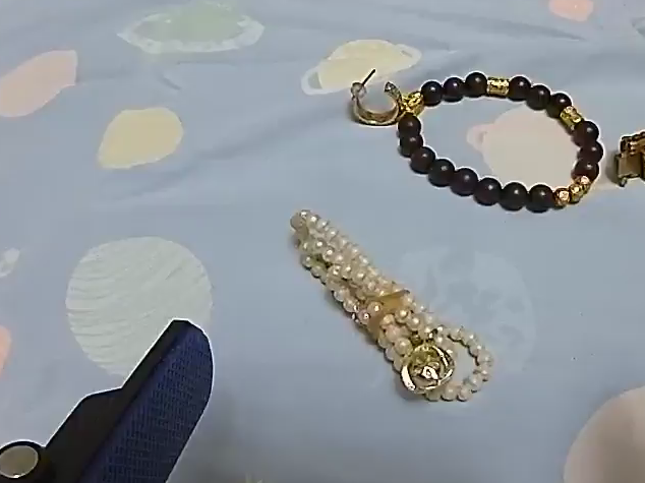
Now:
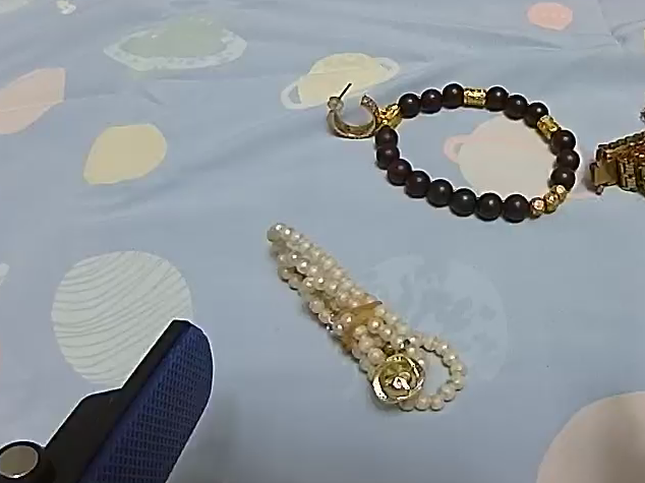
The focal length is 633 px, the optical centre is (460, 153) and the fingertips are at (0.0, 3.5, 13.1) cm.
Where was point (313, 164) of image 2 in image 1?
[336, 150]
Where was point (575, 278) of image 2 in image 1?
[600, 269]
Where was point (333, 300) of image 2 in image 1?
[359, 288]
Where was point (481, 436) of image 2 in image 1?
[508, 427]
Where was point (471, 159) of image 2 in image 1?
[495, 148]
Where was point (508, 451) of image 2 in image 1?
[534, 443]
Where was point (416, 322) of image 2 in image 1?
[442, 312]
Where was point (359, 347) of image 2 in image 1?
[386, 336]
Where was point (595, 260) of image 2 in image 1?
[620, 253]
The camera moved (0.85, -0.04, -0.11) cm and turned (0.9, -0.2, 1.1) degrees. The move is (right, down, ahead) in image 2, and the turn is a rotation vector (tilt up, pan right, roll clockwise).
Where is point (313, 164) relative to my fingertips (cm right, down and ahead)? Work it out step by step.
In image 1: (336, 150)
Lens distortion: small
Corrected for the turn = (336, 150) rotated by (-0.9, 0.2, -1.1) degrees = (338, 162)
Parallax in x = 338 - 313 = 25 px
Pixels from centre = 338 - 460 = -122 px
Depth = (focal length * move right - pixels from centre * move ahead) / parallax = (633 * 0.85 - (-122) * (-0.11)) / 25 = (538.05 - 13.42) / 25 = 524.63 / 25 = 21.0 cm
Right of the camera = (x - centre x) * depth / focal length = (313 - 460) * 21.0 / 633 = -4.9 cm
Down from the camera = (y - centre y) * depth / focal length = (164 - 153) * 21.0 / 633 = 0.4 cm
Offset = (right, down, depth) - fingertips = (-4.9, 0.4, 21.0) - (0.0, 3.5, 13.1) = (-4.9, -3.1, 7.9) cm
If I closed now, would that point be between the fingertips? no
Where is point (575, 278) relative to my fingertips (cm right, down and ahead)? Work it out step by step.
In image 1: (600, 269)
Lens distortion: small
Corrected for the turn = (600, 269) rotated by (-0.9, 0.2, -1.1) degrees = (605, 277)
Parallax in x = 605 - 575 = 30 px
Pixels from centre = 605 - 460 = 145 px
Depth = (focal length * move right - pixels from centre * move ahead) / parallax = (633 * 0.85 - 145 * (-0.11)) / 30 = (538.05 - (-15.95)) / 30 = 554 / 30 = 18.5 cm
Right of the camera = (x - centre x) * depth / focal length = (575 - 460) * 18.5 / 633 = 3.4 cm
Down from the camera = (y - centre y) * depth / focal length = (278 - 153) * 18.5 / 633 = 3.7 cm
Offset = (right, down, depth) - fingertips = (3.4, 3.7, 18.5) - (0.0, 3.5, 13.1) = (3.4, 0.2, 5.4) cm
If I closed now, would that point be between the fingertips? no
